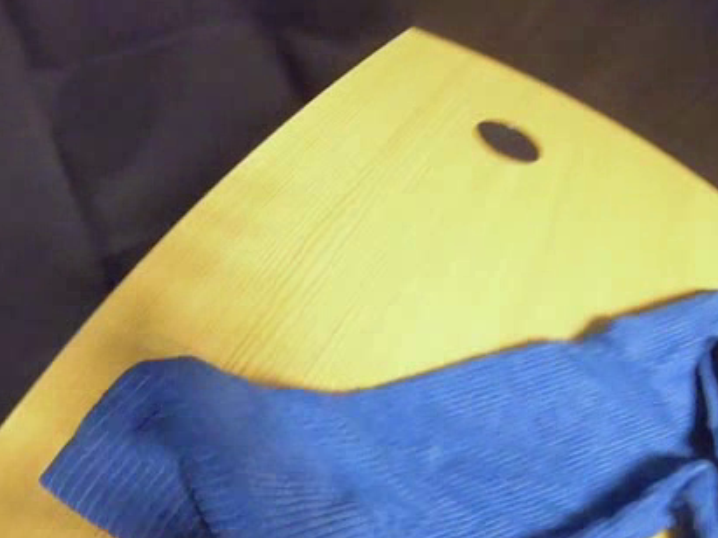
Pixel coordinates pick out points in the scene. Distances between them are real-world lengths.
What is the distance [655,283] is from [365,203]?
0.755ft

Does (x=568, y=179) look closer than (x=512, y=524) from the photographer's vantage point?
No

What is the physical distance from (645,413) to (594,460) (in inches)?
2.01

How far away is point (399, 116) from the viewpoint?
1.406 ft

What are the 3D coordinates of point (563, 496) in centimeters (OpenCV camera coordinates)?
(10.6, 12.0, 24.3)

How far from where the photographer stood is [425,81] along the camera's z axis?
0.455 m

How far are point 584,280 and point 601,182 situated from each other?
0.133 meters

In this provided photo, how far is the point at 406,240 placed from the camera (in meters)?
0.355

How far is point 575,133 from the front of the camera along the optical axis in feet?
1.540

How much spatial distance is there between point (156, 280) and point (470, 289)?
0.608 ft

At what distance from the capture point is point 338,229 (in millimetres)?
347

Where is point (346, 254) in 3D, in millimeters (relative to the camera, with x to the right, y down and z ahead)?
(-7, -10, 336)

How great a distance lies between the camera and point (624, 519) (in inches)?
9.20

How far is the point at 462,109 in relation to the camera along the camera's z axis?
1.463 ft

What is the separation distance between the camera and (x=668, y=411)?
0.287 metres

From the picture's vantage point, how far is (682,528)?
9.99 inches

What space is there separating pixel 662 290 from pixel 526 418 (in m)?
0.209

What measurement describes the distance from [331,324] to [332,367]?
0.030 m

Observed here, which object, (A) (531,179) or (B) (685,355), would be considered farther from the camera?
(A) (531,179)

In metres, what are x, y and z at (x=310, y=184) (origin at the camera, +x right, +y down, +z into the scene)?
(-0.030, -0.065, 0.367)

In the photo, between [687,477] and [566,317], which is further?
[566,317]
